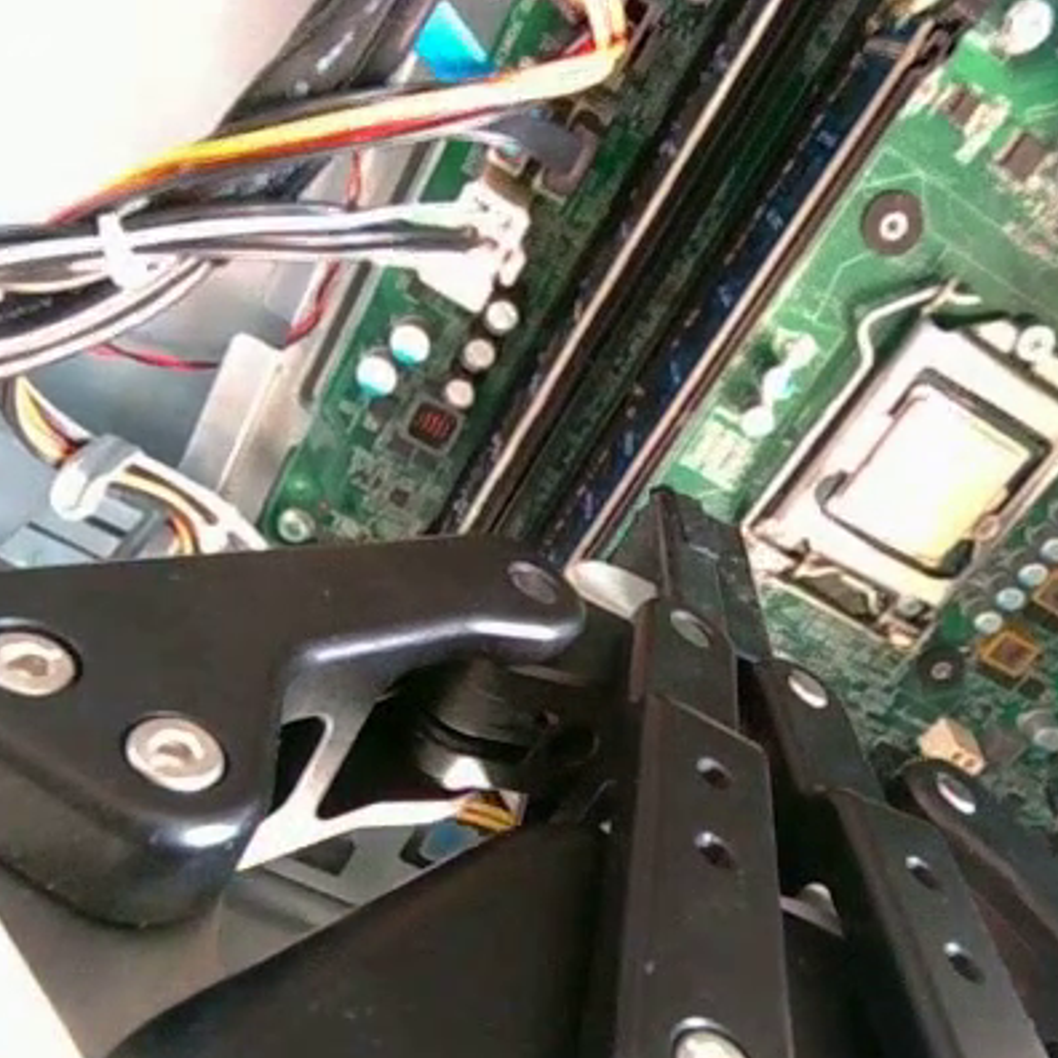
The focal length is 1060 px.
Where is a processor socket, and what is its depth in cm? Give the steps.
Pixel: (907, 484)
Endpoints: (810, 598), (1014, 364)
Apparent span = √((1014 - 810)² + (598 - 364)²) = 310 px
Real span ≈ 6.6 cm
Distance = focal length · real span / apparent span = 1060 · 6.6 / 310 = 22.6 cm
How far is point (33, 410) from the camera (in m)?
0.196
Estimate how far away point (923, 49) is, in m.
0.174
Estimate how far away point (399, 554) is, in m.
0.106
